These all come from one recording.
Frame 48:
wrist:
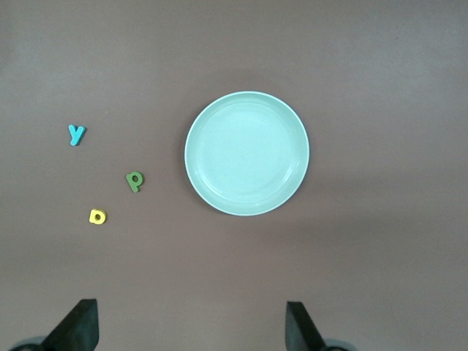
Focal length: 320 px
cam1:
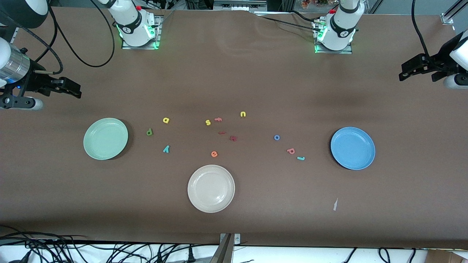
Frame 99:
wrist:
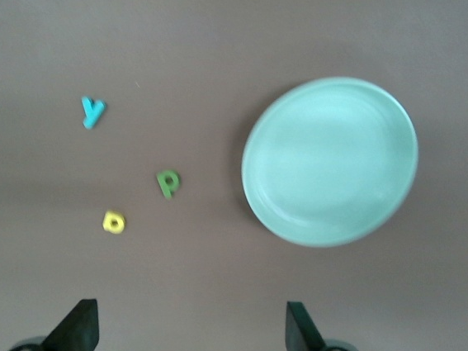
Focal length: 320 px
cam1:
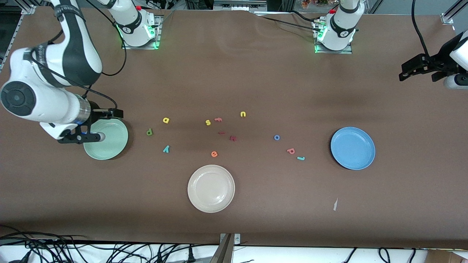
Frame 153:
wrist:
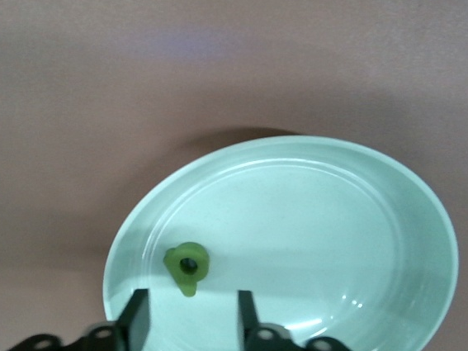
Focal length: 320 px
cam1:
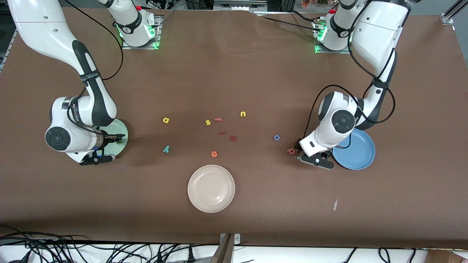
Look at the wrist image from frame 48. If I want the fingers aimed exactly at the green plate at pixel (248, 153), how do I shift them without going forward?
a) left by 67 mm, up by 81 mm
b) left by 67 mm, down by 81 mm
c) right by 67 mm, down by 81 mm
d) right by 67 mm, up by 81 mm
d
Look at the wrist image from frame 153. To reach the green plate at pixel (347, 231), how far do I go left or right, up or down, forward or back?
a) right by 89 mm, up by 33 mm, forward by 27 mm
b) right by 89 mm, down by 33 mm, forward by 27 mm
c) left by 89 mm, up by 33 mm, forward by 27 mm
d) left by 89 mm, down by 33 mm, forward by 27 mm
a
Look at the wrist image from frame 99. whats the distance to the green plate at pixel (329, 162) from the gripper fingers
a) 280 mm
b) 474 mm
a
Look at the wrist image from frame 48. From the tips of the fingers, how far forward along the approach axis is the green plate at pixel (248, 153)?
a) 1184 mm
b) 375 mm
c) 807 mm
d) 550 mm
b
